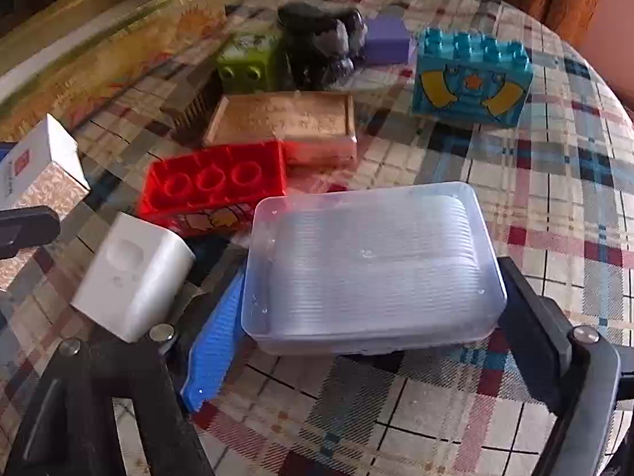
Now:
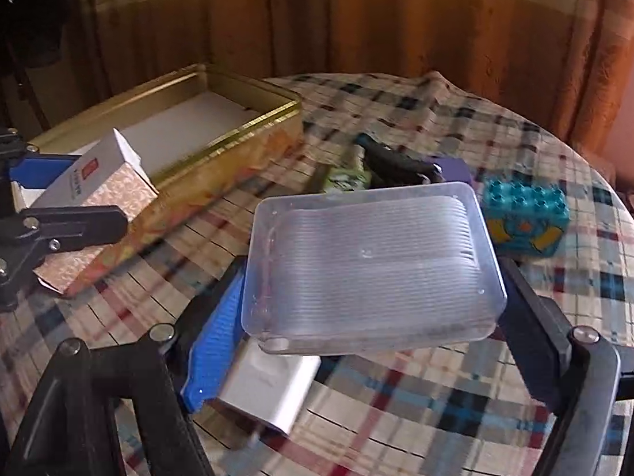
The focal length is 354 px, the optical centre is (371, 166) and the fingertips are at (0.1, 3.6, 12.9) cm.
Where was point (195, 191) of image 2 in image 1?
[97, 80]
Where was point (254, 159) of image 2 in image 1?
[165, 43]
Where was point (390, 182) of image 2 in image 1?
[302, 40]
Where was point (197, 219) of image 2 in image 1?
[102, 113]
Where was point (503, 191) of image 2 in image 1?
[442, 38]
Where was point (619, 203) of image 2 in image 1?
[598, 78]
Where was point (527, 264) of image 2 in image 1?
[481, 133]
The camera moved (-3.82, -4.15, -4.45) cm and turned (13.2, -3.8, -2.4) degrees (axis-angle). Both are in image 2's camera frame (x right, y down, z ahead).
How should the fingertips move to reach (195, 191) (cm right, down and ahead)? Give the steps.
Match in image 1: (97, 80)
Lens distortion: too large to triangulate
Depth: about 25.2 cm
Right of the camera: about -13.8 cm
Down from the camera: about 1.9 cm
Offset = (right, down, depth) - fingertips = (-13.8, 1.9, 25.2) - (0.1, 3.6, 12.9) = (-13.9, -1.7, 12.3) cm
If I closed now, would that point be between the fingertips? no
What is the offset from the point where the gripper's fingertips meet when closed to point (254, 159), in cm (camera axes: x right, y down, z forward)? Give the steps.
Match in image 1: (165, 43)
Lens distortion: too large to triangulate
Depth: about 30.2 cm
Right of the camera: about -10.4 cm
Down from the camera: about -0.6 cm
Offset = (right, down, depth) - fingertips = (-10.4, -0.6, 30.2) - (0.1, 3.6, 12.9) = (-10.5, -4.2, 17.3) cm
If I closed now, would that point be between the fingertips? no
